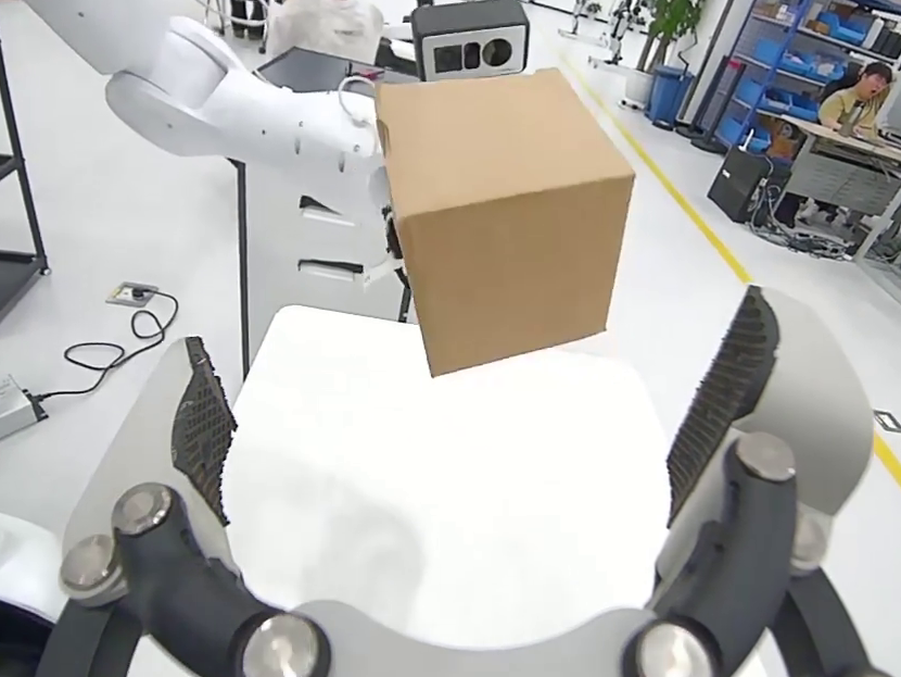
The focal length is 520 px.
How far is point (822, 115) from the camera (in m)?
3.386
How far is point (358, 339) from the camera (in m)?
0.772
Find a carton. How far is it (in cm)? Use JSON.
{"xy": [504, 217], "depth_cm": 17.7}
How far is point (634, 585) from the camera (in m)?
0.563
